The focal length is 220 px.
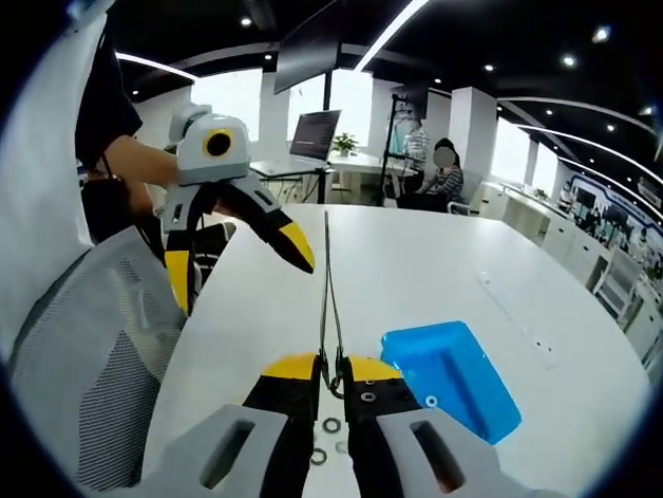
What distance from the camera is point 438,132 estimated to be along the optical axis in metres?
3.83

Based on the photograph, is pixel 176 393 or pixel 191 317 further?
pixel 191 317

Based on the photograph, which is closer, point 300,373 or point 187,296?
point 300,373

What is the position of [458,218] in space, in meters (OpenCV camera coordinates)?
(0.541, -0.134, 0.837)

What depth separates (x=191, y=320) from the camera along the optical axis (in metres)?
0.27

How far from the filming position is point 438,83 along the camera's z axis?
3.17 m

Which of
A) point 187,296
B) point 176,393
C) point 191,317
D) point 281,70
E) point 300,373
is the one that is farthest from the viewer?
point 281,70

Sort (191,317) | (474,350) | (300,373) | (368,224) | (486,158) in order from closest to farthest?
1. (300,373)
2. (474,350)
3. (191,317)
4. (368,224)
5. (486,158)

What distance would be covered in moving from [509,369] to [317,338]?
0.30 meters

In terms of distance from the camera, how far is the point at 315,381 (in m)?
0.08

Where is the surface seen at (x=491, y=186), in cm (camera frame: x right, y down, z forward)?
(239.2, -95.6, 263.0)

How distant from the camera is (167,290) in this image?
0.27 metres

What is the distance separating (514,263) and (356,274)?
52.1 cm

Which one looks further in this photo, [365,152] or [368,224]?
[365,152]

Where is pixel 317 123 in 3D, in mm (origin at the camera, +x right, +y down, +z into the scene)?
(-63, -549, 865)

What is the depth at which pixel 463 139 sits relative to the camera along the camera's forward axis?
3194 millimetres

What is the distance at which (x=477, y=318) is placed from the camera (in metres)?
0.32

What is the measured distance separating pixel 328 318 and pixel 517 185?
239.09 inches

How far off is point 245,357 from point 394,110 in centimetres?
206.4

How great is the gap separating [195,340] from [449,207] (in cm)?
217.9

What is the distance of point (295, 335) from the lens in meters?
0.28

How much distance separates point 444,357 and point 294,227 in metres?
0.26

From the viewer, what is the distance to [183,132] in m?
0.16
